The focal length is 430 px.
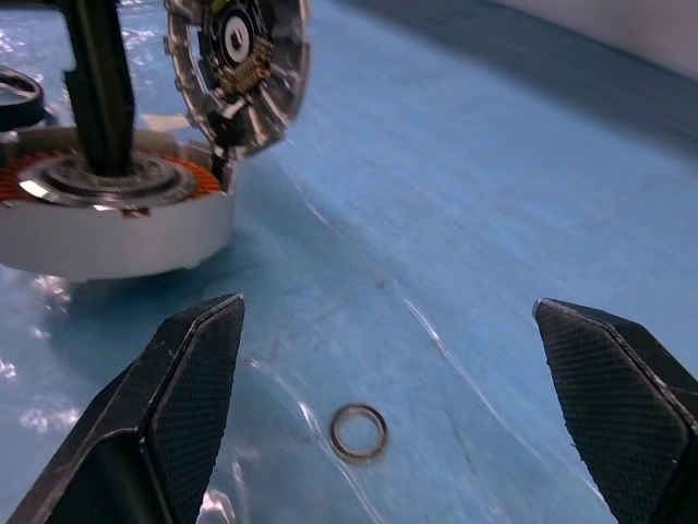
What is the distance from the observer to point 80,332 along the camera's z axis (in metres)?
0.17

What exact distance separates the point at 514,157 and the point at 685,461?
259mm

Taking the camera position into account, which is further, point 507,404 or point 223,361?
point 507,404

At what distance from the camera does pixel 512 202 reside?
251 millimetres

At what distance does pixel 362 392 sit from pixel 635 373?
102mm

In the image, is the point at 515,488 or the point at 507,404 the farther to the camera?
the point at 507,404

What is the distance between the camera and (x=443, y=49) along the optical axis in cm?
42.4

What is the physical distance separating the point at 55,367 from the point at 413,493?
133mm

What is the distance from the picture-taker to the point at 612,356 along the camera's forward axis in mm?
75

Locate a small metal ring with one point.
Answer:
(359, 430)

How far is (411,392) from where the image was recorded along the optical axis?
160mm

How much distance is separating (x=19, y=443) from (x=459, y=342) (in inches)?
6.26

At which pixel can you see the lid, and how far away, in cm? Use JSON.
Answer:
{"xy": [240, 60], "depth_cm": 15.1}

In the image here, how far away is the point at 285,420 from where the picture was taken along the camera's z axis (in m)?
0.15

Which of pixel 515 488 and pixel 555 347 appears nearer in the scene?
pixel 555 347

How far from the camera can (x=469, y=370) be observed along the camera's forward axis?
168mm

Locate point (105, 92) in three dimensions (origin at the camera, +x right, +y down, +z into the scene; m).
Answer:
(-0.078, -0.057, 0.141)

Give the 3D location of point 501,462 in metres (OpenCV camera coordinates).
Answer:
(0.054, 0.067, 0.144)

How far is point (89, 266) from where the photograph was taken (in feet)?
0.45
